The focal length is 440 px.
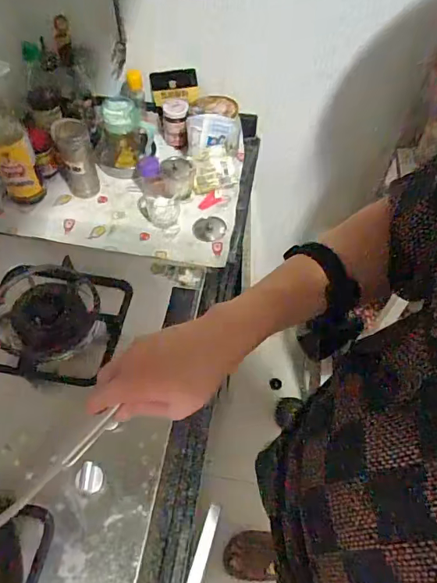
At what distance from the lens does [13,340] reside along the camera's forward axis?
28.24 inches

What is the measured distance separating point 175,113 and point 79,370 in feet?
1.992

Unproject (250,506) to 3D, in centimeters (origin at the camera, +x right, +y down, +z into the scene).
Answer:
(10.2, 67.7, 139.7)

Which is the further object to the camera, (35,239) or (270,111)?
(270,111)

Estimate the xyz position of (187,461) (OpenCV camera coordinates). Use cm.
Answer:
(-4.6, 25.1, 65.5)

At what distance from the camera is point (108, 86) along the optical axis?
1108 millimetres

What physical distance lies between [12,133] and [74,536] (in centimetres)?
67.7

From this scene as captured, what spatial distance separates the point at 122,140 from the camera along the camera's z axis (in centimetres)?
95.1

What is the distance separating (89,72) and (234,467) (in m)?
1.199

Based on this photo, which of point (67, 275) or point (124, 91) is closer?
point (67, 275)

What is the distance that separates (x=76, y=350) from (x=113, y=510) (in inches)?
10.23

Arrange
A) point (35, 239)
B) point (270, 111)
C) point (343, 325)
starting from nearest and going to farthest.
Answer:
point (343, 325), point (35, 239), point (270, 111)

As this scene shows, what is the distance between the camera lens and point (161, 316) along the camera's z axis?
0.822 metres

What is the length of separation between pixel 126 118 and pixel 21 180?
9.59 inches

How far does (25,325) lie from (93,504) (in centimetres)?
30.0

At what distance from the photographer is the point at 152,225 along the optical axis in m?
0.928

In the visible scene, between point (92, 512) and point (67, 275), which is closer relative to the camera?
point (92, 512)

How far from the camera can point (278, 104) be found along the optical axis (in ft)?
3.327

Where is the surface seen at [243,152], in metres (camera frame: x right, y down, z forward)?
(0.059, -0.332, 1.067)

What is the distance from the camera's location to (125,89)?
1.044m

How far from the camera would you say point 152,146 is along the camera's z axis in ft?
3.219

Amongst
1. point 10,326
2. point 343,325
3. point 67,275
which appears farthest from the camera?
point 67,275

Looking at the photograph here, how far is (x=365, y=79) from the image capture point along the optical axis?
1.014m
